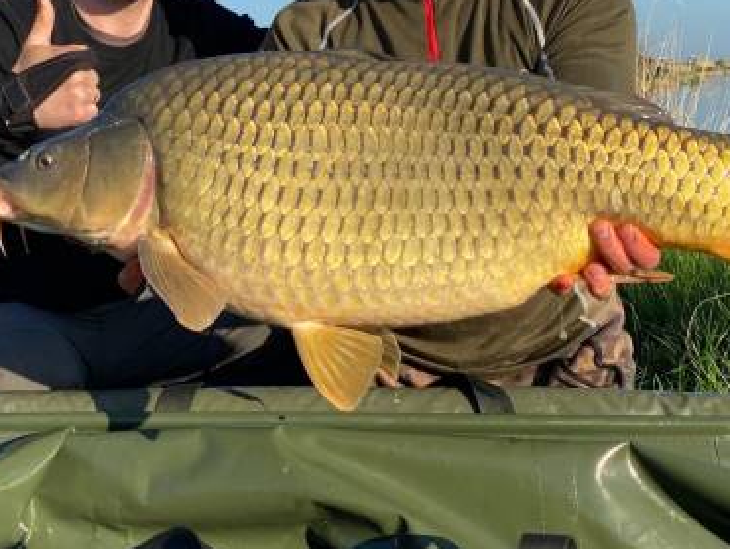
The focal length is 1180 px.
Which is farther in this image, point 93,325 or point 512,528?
point 93,325

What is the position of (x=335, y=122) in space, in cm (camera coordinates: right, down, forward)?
(-4, -21, 165)

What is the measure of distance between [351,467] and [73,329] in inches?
33.7

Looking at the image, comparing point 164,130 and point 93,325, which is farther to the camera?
point 93,325

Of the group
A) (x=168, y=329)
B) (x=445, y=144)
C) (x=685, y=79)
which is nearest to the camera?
(x=445, y=144)

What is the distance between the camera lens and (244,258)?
1665 millimetres

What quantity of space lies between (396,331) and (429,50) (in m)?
0.55

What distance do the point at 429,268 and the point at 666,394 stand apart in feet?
1.83

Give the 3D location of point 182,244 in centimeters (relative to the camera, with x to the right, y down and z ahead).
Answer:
(-27, -4, 171)

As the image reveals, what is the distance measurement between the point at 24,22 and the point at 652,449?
1578 mm

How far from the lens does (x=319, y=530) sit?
1847mm

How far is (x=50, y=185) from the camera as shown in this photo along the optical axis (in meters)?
1.77

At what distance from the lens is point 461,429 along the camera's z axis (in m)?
1.87

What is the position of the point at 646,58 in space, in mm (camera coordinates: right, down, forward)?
(1336, -1037, 5696)

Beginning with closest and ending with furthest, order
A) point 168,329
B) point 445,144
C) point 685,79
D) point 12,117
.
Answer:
1. point 445,144
2. point 12,117
3. point 168,329
4. point 685,79

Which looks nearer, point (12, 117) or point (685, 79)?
point (12, 117)

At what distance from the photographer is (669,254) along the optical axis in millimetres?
3949

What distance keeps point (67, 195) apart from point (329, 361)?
1.53 ft

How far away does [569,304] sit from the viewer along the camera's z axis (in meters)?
2.18

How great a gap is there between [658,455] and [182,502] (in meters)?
0.72

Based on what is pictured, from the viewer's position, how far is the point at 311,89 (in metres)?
1.67

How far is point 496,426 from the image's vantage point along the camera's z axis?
6.16ft

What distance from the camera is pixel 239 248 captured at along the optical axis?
167 cm
